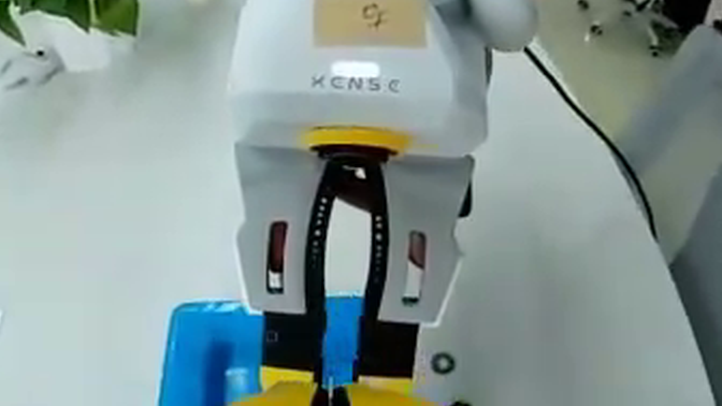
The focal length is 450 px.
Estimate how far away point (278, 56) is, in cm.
9.8
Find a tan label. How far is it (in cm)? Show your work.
Location: (349, 16)
Edge pixels: (314, 18), (424, 18)
Size in the image = 424 - 314 = 110 px
Actual size ~ 2.5 cm
Depth = focal length * actual size / size in the image = 450 * 2.5 / 110 = 10.2 cm
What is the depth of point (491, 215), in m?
0.347
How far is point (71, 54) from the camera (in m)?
0.575
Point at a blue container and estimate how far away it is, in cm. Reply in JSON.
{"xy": [211, 370], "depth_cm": 27.5}
